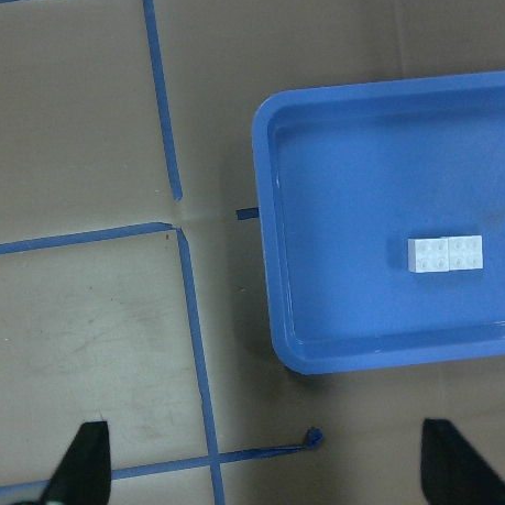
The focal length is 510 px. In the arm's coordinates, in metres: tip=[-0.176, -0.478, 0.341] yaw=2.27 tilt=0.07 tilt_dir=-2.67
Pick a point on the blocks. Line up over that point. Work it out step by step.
Blocks: at (446, 255)
Spot straight below the gripper: (235, 287)
Error right in the image ≈ 0.202 m
Error up in the image ≈ 0.032 m
Image right, in the arm's axes = (cos(yaw), sin(yaw)) = (cos(2.27), sin(2.27)) = (-0.644, 0.765)
Image up, in the arm's axes = (-sin(yaw), cos(yaw)) = (-0.765, -0.644)
Move = error right · image right + error up · image up = 0.202 · (-0.644, 0.765) + 0.032 · (-0.765, -0.644) = (-0.155, 0.134) m
New position = tip + move = (-0.176, -0.478) + (-0.155, 0.134) = (-0.331, -0.344) m
Length of the move = √((-0.155)² + 0.134²) = 0.205 m
Lined up already (within 0.02 m)? 0.205 ≥ 0.02, so no
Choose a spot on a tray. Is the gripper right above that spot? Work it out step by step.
Tray: at (347, 197)
Spot straight below the gripper: (235, 287)
Error right in the image ≈ 0.112 m
Error up in the image ≈ 0.089 m
Image right, in the arm's axes = (cos(yaw), sin(yaw)) = (cos(2.27), sin(2.27)) = (-0.644, 0.765)
Image up, in the arm's axes = (-sin(yaw), cos(yaw)) = (-0.765, -0.644)
Move = error right · image right + error up · image up = 0.112 · (-0.644, 0.765) + 0.089 · (-0.765, -0.644) = (-0.140, 0.028) m
New position = tip + move = (-0.176, -0.478) + (-0.140, 0.028) = (-0.316, -0.450) m
Length of the move = √((-0.140)² + 0.028²) = 0.143 m
Lined up (within 0.02 m)? 0.143 ≥ 0.02, so no
